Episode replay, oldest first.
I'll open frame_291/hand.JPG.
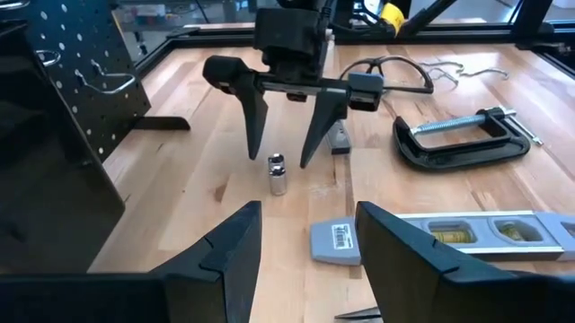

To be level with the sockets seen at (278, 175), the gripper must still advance 17 cm.
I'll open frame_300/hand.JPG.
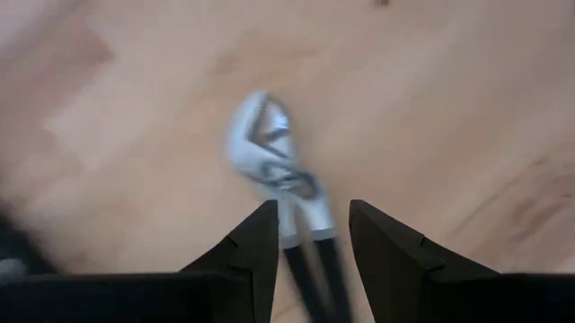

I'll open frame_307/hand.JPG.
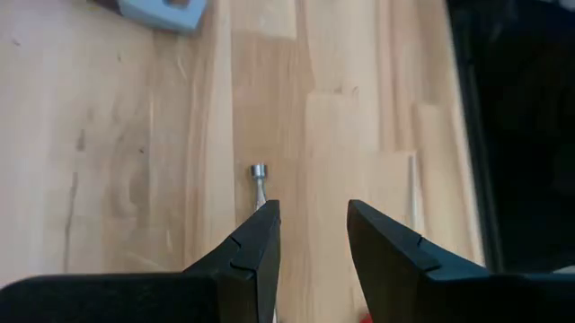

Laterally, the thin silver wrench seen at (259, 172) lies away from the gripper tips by 3 cm left.
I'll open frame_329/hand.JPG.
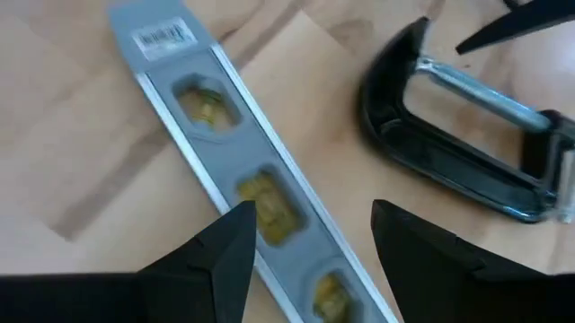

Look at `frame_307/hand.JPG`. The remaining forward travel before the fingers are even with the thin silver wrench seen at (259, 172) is 6 cm.
